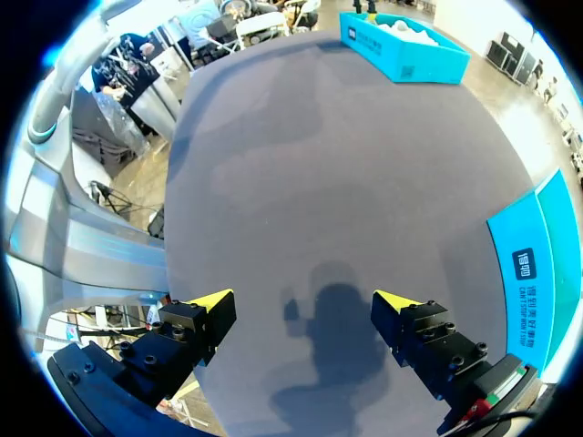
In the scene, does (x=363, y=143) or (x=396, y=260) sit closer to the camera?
(x=396, y=260)

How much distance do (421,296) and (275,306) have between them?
0.228 metres

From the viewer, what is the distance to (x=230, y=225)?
1.053 feet

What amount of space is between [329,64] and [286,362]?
0.730 m

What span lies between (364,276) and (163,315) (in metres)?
0.258

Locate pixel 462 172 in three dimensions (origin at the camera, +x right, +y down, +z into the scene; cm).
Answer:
(32.0, -10.4, 28.1)

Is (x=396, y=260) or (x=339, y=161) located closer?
(x=396, y=260)

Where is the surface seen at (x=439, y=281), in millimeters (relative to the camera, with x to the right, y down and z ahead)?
(216, 93, 242)

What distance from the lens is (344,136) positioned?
337 mm

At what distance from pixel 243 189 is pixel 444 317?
13.49 inches

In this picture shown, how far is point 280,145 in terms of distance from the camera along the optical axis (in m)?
0.353

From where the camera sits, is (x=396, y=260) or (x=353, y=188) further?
(x=353, y=188)

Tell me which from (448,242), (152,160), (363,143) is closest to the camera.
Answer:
(448,242)

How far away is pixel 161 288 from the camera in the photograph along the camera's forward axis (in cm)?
59.2

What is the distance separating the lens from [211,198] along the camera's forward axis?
344 mm

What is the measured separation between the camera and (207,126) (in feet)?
1.363

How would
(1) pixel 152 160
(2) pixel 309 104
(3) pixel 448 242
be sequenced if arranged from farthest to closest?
(1) pixel 152 160, (2) pixel 309 104, (3) pixel 448 242

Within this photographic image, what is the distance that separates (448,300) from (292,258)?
27.1 cm

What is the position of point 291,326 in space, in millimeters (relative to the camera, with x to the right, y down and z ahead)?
(-20, 156, 261)

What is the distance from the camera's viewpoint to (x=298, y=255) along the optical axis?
290mm

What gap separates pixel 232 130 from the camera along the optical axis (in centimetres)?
38.9

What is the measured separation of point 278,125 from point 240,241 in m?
0.254

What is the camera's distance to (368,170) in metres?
0.310
